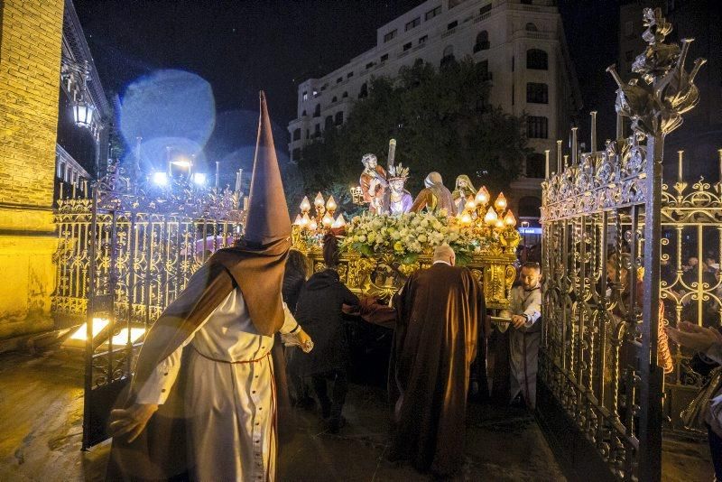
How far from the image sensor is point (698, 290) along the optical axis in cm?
389

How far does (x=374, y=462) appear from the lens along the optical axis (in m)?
4.23

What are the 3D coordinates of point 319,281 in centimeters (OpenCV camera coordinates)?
(-50, 49, 508)

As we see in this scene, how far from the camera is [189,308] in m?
2.51

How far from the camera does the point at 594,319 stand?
3.65 m

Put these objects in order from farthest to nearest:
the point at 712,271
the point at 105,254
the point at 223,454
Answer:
the point at 105,254
the point at 712,271
the point at 223,454

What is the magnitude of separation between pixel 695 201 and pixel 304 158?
3135 centimetres

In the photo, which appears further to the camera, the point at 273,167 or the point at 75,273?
the point at 75,273

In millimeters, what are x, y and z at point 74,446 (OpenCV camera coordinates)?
(-2948, 2112, 4301)

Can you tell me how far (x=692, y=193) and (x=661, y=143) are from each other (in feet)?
4.03

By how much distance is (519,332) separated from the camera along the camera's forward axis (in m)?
5.69

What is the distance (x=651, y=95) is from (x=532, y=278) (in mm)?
3403

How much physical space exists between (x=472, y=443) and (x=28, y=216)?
887cm

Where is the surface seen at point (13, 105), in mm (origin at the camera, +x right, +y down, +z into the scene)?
(-6465, -2531, 7789)

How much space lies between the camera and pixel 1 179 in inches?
300

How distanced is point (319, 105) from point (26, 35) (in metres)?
46.7

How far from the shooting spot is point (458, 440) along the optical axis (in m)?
3.98

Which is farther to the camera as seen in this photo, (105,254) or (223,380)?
(105,254)

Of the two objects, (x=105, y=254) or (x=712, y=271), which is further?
(x=105, y=254)

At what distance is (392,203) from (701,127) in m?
20.4

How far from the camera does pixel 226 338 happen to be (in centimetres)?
272

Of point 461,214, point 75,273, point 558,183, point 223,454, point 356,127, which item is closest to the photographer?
point 223,454

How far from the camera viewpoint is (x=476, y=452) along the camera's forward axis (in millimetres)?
4477
